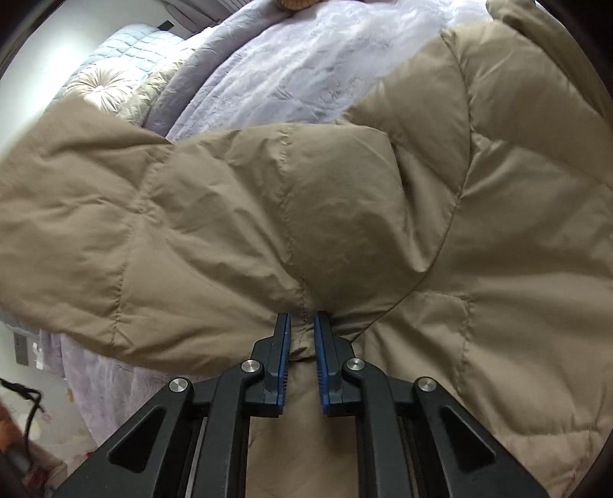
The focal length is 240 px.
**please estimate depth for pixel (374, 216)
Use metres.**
0.087 m.

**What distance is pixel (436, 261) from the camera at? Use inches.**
About 3.2 in.

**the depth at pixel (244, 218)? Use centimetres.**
About 11.2 cm from the camera.

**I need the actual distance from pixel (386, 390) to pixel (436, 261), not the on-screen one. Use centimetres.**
~5.3 cm

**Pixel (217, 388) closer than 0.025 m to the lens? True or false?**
false

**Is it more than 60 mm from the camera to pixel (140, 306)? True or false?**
true

